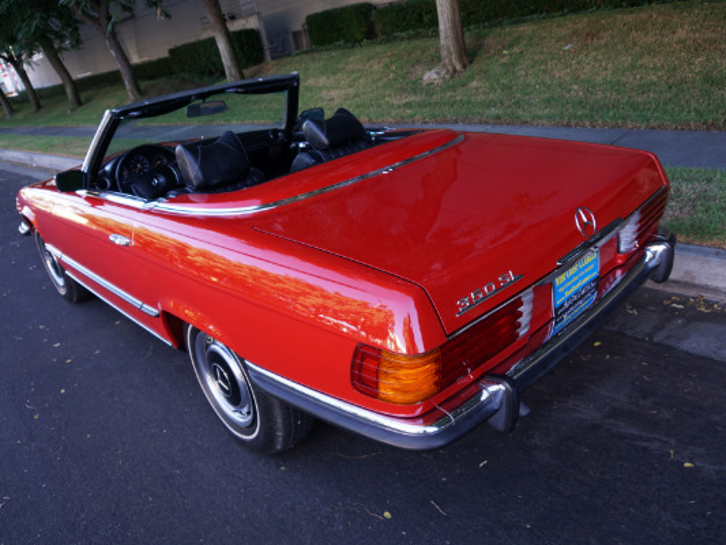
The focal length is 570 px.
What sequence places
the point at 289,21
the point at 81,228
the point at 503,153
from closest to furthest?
the point at 503,153
the point at 81,228
the point at 289,21

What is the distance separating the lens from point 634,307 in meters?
3.57

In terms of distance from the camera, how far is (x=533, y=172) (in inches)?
103

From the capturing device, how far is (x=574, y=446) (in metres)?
2.55

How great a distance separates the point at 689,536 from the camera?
205 cm

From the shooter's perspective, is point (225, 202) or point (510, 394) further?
point (225, 202)

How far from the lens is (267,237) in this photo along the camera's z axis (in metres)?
2.30

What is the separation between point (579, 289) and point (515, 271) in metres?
0.52

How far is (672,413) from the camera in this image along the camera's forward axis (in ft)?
8.65

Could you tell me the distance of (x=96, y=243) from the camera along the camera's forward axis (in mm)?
3554

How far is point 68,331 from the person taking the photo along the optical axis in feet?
15.1

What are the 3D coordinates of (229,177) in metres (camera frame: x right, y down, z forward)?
(-0.68, -0.48, 2.94)

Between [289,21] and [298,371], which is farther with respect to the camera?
[289,21]

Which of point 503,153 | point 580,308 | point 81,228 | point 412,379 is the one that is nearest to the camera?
point 412,379

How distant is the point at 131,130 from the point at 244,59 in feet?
60.7

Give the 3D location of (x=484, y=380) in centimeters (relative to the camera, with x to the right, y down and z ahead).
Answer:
(44, 39, 205)

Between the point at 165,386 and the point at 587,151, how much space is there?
2.84 metres

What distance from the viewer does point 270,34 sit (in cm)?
2142

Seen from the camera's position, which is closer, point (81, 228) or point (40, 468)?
point (40, 468)

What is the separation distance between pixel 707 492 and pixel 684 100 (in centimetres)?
608

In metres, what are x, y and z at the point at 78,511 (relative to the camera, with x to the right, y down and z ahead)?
(-1.33, 1.12, 2.71)

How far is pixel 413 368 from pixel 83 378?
290 cm

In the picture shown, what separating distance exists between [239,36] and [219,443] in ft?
64.9
